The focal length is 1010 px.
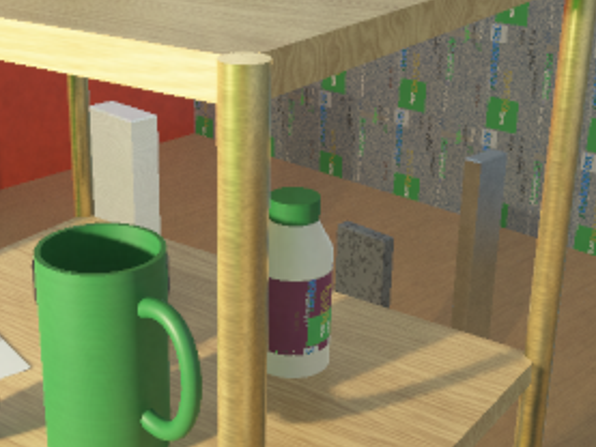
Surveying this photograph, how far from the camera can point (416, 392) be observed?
1.952 feet

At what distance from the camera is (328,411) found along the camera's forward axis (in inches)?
22.53

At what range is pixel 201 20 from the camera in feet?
1.189

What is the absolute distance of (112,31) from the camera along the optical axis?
13.52 inches

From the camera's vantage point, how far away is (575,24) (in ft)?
1.819

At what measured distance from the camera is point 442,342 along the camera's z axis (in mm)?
650
